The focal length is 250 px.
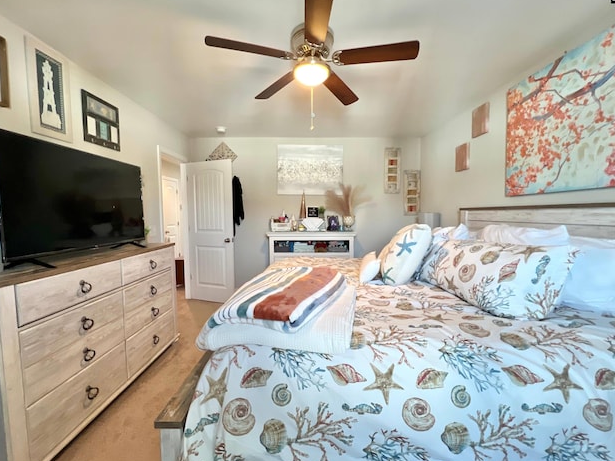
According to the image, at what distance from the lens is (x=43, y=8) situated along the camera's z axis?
138 centimetres

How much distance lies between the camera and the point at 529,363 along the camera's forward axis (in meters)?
0.77

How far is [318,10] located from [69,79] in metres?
1.88

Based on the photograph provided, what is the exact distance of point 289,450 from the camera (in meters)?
0.77

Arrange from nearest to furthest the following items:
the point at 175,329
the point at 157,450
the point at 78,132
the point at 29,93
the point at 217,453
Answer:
1. the point at 217,453
2. the point at 157,450
3. the point at 29,93
4. the point at 78,132
5. the point at 175,329

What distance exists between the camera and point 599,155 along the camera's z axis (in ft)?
4.49

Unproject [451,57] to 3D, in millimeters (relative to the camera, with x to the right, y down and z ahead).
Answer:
(1016, -1215, 1738)

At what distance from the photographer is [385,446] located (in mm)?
762

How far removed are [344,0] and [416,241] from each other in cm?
142

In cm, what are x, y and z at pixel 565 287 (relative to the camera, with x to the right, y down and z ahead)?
(124, 27, 116)

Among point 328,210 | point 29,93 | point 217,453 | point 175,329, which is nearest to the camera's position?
point 217,453

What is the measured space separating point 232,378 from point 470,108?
10.1 feet

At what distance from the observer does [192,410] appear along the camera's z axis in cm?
80

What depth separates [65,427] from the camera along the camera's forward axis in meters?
1.26

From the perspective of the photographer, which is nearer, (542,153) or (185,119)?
(542,153)

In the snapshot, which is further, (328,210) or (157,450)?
(328,210)

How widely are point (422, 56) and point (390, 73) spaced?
10.2 inches

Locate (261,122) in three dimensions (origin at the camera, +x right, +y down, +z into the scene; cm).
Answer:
(-55, -130, 300)

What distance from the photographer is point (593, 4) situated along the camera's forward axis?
129 cm

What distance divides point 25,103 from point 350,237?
3.08 metres

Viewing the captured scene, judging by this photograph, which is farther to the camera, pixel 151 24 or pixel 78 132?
pixel 78 132

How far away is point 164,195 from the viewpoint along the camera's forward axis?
4990 mm

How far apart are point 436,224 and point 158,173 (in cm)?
335
